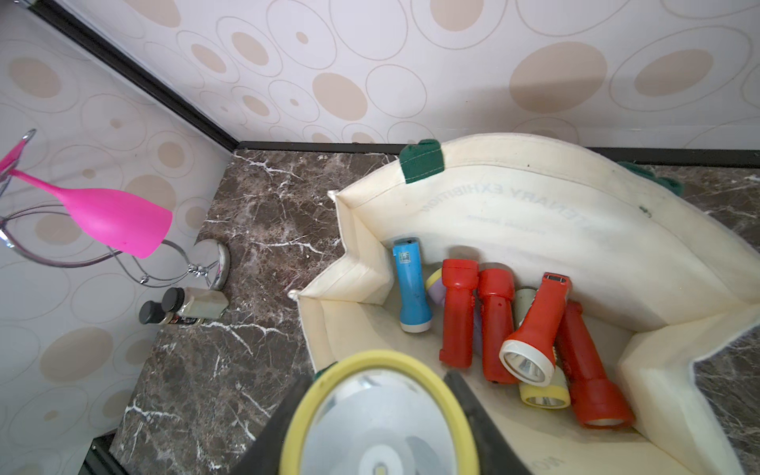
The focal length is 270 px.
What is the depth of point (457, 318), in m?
0.320
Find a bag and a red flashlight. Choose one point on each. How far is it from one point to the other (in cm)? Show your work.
Bag: at (529, 203), depth ≈ 25.0 cm
Red flashlight: at (460, 269), depth ≈ 32.4 cm
Gap across the image ≈ 7.9 cm
Depth gap = 32.4 − 25.0 = 7.4 cm
Distance = √(gap across the image² + depth gap²) = √(7.9² + 7.4²) = 10.8 cm
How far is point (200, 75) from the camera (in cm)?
53.6
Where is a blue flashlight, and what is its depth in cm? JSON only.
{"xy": [415, 310], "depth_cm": 36.3}
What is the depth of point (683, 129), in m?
0.343
